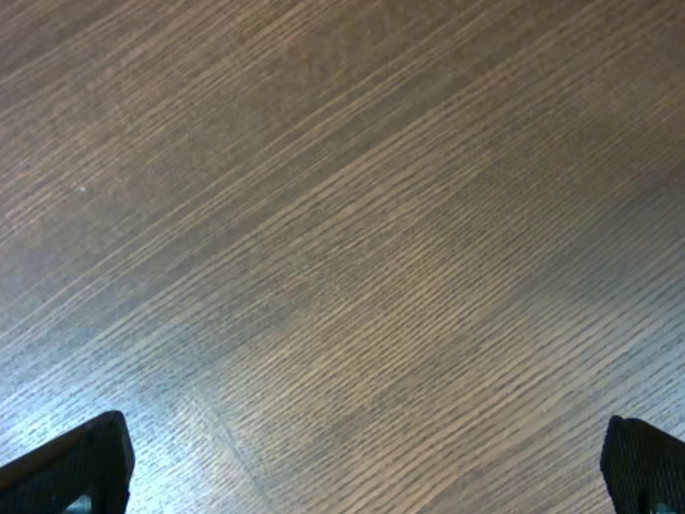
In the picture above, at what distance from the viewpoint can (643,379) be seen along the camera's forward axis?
0.20 meters

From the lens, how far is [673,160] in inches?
8.10

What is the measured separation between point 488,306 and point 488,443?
2.33 inches

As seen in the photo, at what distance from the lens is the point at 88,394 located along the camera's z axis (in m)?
0.23

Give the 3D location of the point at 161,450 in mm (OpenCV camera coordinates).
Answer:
(-80, 86, 225)

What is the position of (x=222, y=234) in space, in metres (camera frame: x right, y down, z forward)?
(-0.053, -0.010, 0.227)

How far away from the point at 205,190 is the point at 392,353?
4.38 inches

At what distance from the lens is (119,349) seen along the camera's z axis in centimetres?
22.9

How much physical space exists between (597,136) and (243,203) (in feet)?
0.53

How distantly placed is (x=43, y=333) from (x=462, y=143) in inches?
8.21

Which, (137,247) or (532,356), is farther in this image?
(137,247)

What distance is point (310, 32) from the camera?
227 mm

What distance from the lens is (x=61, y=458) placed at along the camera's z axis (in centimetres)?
7.7

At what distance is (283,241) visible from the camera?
0.733 feet

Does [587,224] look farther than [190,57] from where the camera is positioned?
No

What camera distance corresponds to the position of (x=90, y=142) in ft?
0.77

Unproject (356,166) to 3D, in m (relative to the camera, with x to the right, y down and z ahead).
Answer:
(0.007, -0.040, 0.221)

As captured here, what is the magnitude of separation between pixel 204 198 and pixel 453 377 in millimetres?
137

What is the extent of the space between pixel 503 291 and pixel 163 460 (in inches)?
6.62

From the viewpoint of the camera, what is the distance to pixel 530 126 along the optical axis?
0.21m
